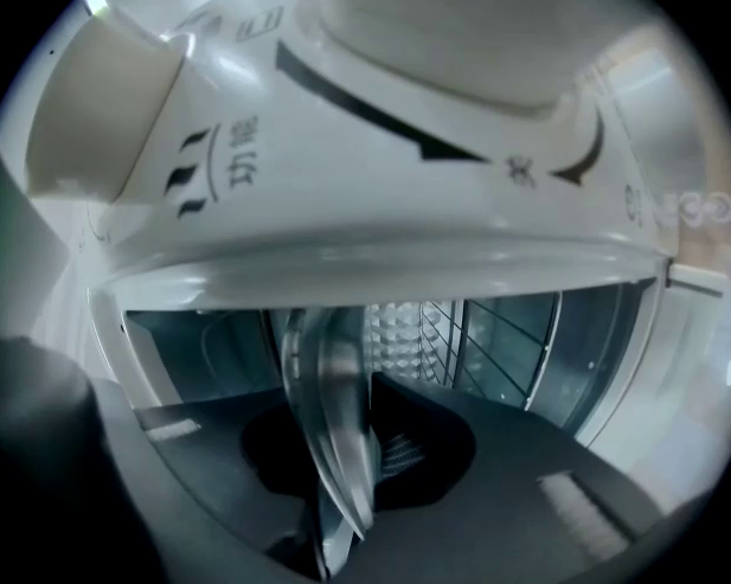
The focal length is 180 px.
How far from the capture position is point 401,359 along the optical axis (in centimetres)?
31.4

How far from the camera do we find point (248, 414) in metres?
0.052

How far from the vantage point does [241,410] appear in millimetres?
53

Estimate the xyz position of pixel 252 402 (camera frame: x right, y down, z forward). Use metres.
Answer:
(-0.046, 0.046, 0.060)

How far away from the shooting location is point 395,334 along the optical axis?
0.301 metres

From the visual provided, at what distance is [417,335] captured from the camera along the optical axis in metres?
0.302

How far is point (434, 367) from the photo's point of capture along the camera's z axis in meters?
0.318

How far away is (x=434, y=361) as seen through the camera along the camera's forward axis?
315 millimetres

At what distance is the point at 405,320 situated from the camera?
0.967 ft

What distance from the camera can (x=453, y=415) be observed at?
0.188 ft
